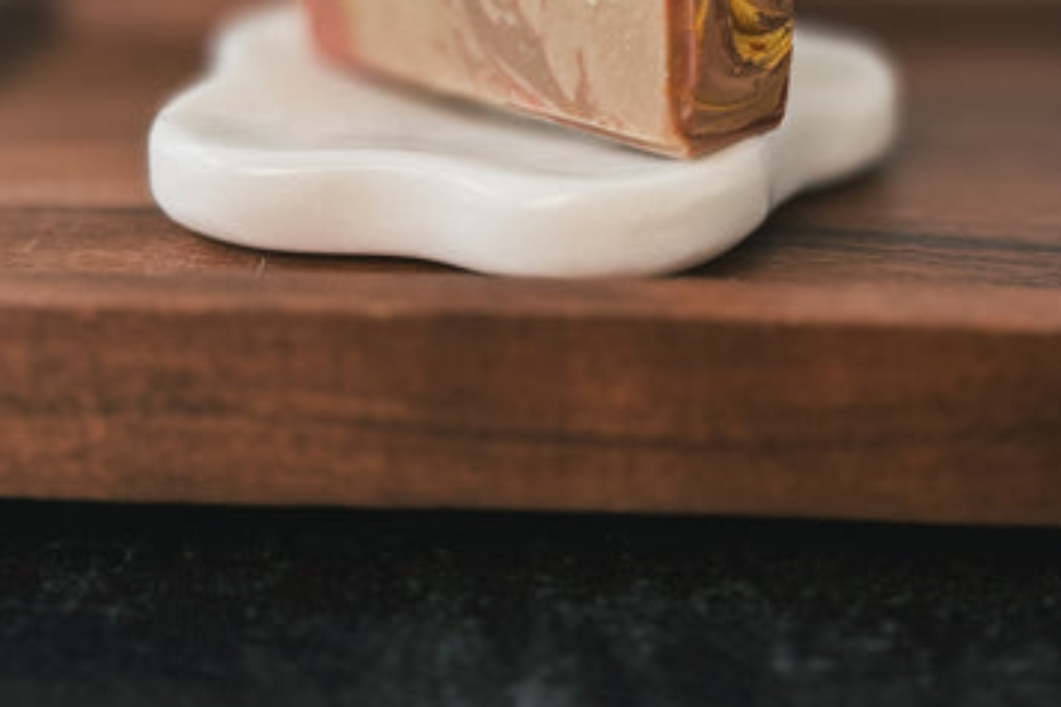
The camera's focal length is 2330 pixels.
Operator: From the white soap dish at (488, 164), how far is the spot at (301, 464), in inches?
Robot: About 2.3in.
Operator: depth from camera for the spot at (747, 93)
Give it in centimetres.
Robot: About 36.0cm.
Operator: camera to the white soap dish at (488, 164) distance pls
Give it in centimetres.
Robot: About 36.2cm.
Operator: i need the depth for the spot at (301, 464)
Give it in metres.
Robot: About 0.330m.
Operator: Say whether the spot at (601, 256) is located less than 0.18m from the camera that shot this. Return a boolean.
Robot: False
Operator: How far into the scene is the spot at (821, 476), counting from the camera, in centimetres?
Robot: About 32.7cm.
